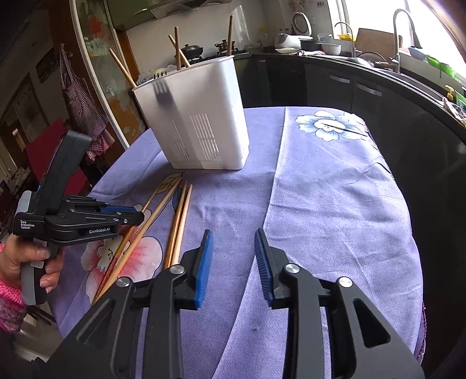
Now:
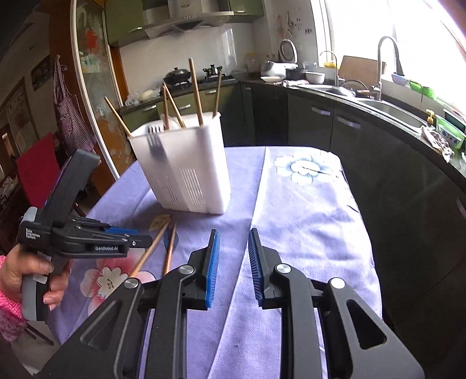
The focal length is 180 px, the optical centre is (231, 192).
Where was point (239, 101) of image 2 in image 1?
[254, 74]
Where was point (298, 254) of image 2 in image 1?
[331, 212]
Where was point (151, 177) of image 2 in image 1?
[160, 132]
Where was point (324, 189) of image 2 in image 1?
[352, 145]
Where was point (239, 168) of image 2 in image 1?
[258, 125]
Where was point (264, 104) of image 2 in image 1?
[281, 75]
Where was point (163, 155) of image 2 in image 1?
[171, 101]
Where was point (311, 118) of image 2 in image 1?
[330, 87]
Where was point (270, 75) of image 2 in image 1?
[285, 47]
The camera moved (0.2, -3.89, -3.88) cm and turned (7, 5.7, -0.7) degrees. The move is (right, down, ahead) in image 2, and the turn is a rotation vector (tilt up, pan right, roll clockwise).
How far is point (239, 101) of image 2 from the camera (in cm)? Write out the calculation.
In image 1: (254, 74)
Lens distortion: too large to triangulate
Estimated depth: about 173.6 cm
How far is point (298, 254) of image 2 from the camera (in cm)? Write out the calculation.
In image 1: (331, 212)
Lens distortion: too large to triangulate
Estimated depth: about 22.6 cm
